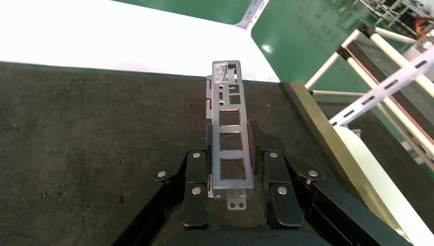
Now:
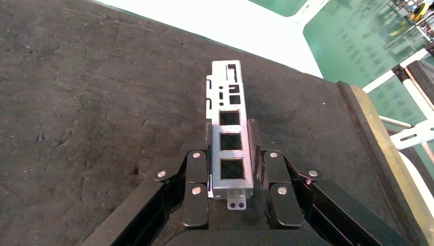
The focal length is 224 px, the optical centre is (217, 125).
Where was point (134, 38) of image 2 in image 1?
[98, 93]
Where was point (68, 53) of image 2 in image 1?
[48, 121]
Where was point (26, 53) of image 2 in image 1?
[14, 131]
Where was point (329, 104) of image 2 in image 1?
[273, 105]
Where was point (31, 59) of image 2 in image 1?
[21, 135]
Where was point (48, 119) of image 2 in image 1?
[46, 178]
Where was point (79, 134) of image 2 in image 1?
[72, 184]
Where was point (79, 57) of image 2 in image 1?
[57, 122]
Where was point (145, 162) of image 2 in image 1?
[128, 192]
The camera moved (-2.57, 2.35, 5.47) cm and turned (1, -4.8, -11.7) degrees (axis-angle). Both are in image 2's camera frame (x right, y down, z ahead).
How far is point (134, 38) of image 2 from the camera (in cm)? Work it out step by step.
In image 1: (98, 93)
Lens distortion: small
Without the rotation = (98, 93) rotated by (-1, 4.8, 11.7) degrees = (129, 77)
Disparity in y = 77 - 38 = 39 px
Pixels from centre = 77 - 125 = -48 px
Depth = (focal length × move down - pixels from centre × move ahead) / disparity = (224 × 2.35 - (-48) × 5.47) / 39 = (526.4 - (-262.56)) / 39 = 788.96 / 39 = 20.2 cm
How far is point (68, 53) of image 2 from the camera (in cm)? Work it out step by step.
In image 1: (48, 121)
Lens distortion: small
Without the rotation = (48, 121) rotated by (-1, 4.8, 11.7) degrees = (79, 95)
Disparity in y = 95 - 53 = 42 px
Pixels from centre = 95 - 125 = -30 px
Depth = (focal length × move down - pixels from centre × move ahead) / disparity = (224 × 2.35 - (-30) × 5.47) / 42 = (526.4 - (-164.1)) / 42 = 690.5 / 42 = 16.4 cm
